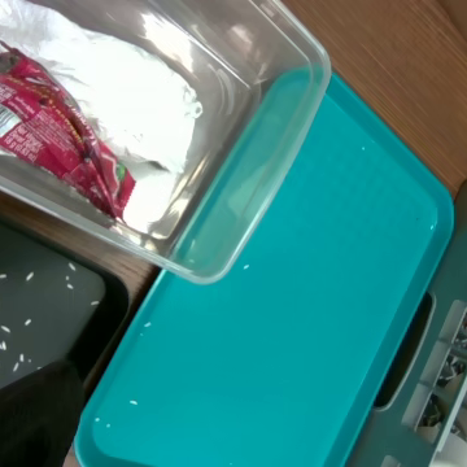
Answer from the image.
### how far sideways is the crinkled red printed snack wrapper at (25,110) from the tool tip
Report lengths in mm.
154 millimeters to the left.

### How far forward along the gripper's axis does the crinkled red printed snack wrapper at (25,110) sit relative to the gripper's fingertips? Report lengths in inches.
7.2 inches.

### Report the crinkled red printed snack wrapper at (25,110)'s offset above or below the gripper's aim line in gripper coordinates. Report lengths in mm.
29 millimeters up.

